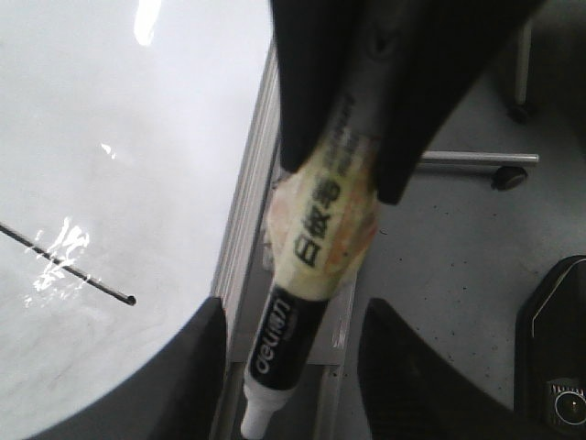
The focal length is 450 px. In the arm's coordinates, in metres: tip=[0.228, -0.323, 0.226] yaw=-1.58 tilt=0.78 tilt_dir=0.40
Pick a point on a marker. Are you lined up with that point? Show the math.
Marker: pixel (322, 211)
Where the gripper would land if lowered vertically: (292, 330)
Gap right in the image ≈ 0.015 m
Gap up in the image ≈ 0.023 m
Image right, in the arm's axes = (cos(yaw), sin(yaw)) = (cos(-1.58), sin(-1.58)) = (-0.009, -1.000)
Image up, in the arm's axes = (-sin(yaw), cos(yaw)) = (1.000, -0.009)
Move = gap right × image right + gap up × image up = 0.015 × (-0.009, -1.000) + 0.023 × (1.000, -0.009) = (0.023, -0.015) m
New position = tip + move = (0.228, -0.323) + (0.023, -0.015) = (0.251, -0.338) m
Length of the move = √(0.023² + (-0.015)²) = 0.027 m
Lined up (within 0.02 m)? 0.027 ≥ 0.02, so no
